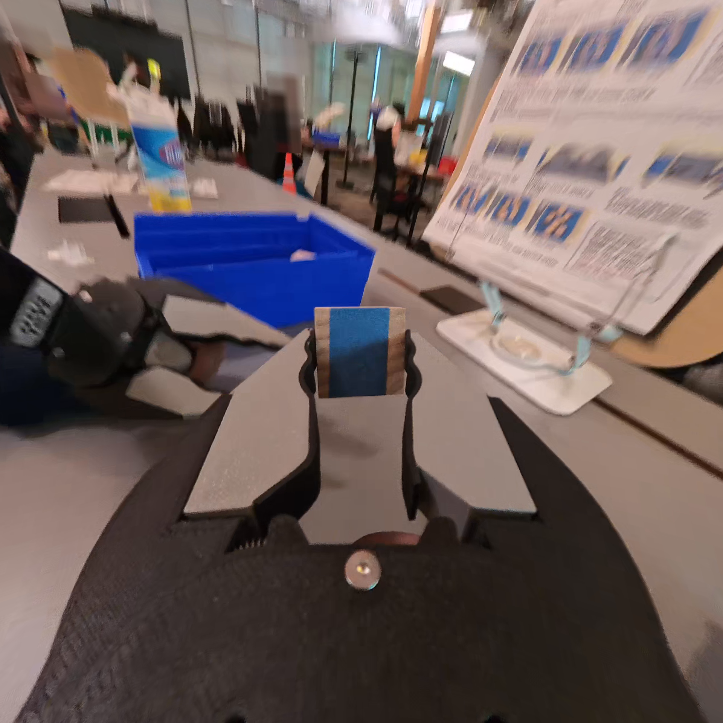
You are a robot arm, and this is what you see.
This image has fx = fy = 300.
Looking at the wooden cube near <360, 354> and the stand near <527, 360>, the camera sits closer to the wooden cube.
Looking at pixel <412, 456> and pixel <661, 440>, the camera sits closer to pixel <412, 456>.
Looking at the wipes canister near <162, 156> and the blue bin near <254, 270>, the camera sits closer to the blue bin.
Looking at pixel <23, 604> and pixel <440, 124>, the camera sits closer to pixel <23, 604>.
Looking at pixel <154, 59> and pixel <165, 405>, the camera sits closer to pixel <165, 405>.
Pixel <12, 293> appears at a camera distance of 16.0 centimeters.
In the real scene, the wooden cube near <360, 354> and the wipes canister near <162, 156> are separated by 77.0 centimeters, point to point.
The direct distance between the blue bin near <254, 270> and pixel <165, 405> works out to 20.5 centimeters.
